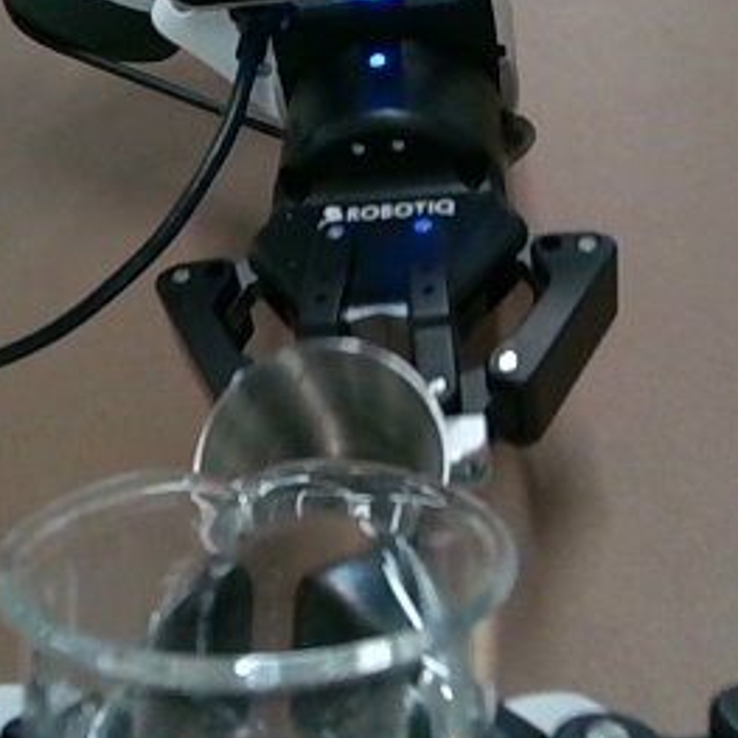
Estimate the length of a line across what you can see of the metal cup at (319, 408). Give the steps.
Actual size: about 5.2 cm
Opposite edges: (212, 407), (439, 410)
Apparent size = sqrt((439 - 212)^2 + (410 - 407)^2) = 227 px
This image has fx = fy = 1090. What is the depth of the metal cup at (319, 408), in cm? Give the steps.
Depth = focal length * actual size / apparent size = 1090 * 5.2 / 227 = 25.0 cm
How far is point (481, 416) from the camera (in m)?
0.248
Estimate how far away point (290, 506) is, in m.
0.142
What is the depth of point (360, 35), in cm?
30.9
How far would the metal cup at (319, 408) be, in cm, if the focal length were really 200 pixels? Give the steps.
Depth = focal length * actual size / apparent size = 200 * 5.2 / 227 = 4.6 cm
